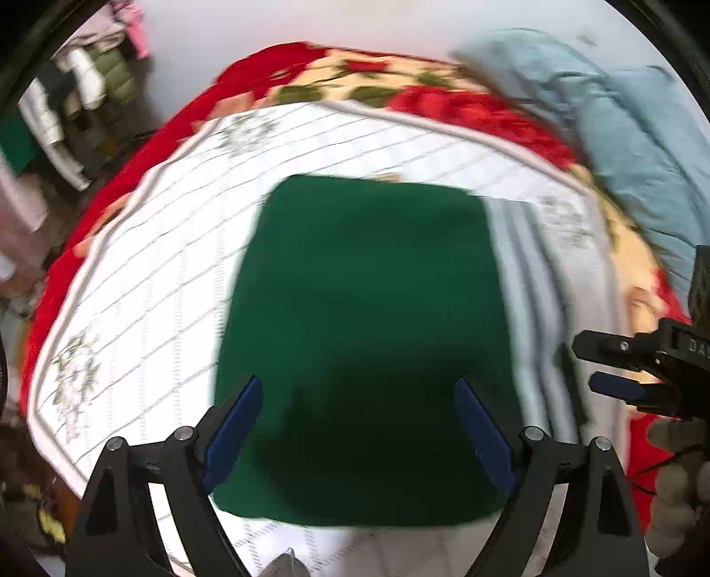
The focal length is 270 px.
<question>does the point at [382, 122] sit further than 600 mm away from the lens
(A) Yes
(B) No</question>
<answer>B</answer>
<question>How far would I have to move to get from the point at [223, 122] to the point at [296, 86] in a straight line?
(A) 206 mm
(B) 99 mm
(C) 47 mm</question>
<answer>A</answer>
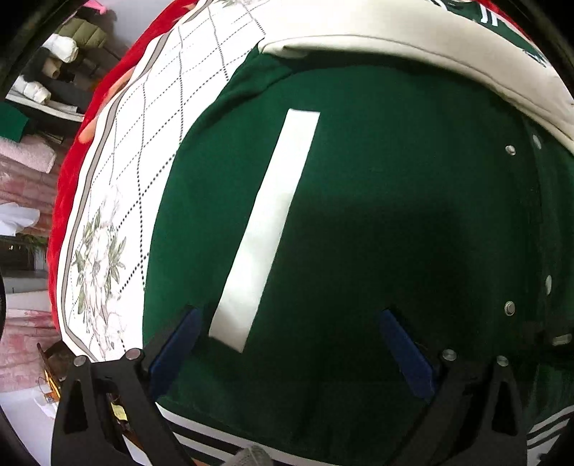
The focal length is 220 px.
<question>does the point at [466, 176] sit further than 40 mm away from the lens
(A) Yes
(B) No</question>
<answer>A</answer>
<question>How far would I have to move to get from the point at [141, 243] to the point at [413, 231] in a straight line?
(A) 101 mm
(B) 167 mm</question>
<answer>B</answer>
